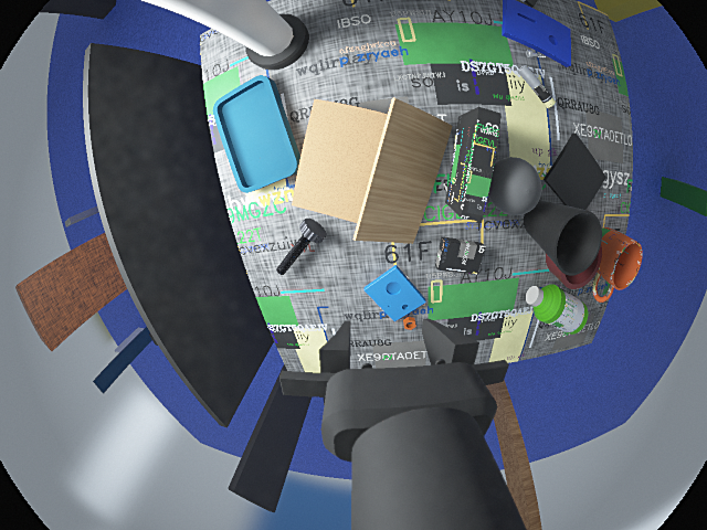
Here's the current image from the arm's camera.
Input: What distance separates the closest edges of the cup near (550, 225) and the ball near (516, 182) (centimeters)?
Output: approx. 1.6 cm
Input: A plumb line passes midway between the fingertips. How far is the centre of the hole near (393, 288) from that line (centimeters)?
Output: approx. 8.4 cm
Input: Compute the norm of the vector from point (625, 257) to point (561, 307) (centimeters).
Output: approx. 18.4 cm
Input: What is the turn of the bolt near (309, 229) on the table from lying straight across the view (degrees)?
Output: approx. 49 deg
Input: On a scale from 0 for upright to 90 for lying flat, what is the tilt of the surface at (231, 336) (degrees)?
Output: approx. 0 deg
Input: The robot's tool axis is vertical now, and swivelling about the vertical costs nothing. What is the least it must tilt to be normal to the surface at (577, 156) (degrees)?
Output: approx. 0 deg
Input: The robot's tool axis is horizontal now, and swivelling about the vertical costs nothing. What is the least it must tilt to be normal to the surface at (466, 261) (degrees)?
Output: approx. 90 deg
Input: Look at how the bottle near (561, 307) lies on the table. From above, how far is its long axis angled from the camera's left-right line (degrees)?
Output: approx. 20 deg
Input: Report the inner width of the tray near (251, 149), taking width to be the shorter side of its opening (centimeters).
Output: approx. 8.4 cm
